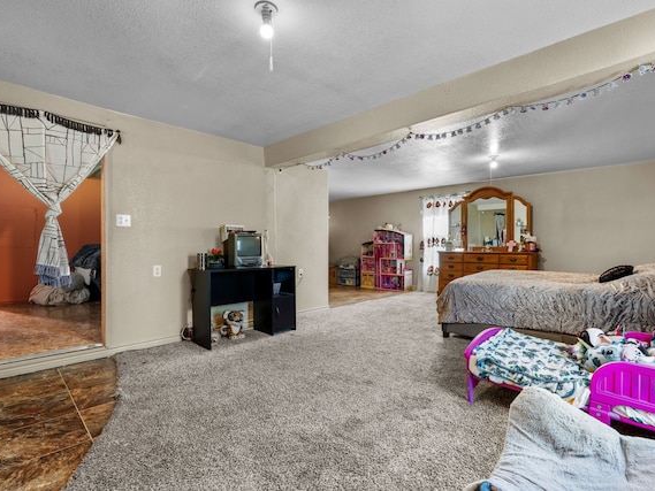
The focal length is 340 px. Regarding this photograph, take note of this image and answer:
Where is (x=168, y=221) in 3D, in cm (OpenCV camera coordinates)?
(-156, -24, 340)

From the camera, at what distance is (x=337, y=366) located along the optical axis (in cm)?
267

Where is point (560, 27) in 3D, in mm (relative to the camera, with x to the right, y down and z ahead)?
(1259, -1183, 1817)

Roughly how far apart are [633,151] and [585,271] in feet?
5.93

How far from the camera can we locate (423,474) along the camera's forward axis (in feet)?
4.62

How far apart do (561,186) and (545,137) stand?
2.06m

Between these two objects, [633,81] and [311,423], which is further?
[633,81]

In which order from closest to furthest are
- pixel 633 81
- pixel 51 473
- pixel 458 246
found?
pixel 51 473 → pixel 633 81 → pixel 458 246

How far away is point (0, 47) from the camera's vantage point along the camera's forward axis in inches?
82.2

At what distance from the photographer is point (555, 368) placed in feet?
6.28

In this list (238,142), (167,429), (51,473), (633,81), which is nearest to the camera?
(51,473)

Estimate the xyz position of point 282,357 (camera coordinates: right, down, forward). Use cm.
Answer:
(-38, 95, 291)

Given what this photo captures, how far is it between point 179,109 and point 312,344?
2429 mm

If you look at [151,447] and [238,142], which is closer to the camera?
[151,447]

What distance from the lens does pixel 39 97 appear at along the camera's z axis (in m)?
2.71

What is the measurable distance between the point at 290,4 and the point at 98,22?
1.03 m

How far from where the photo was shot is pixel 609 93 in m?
2.56

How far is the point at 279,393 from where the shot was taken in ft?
7.19

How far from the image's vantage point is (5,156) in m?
2.54

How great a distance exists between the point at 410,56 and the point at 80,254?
579 centimetres

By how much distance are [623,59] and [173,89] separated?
9.36ft

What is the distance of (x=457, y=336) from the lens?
3.50m

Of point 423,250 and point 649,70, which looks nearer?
point 649,70
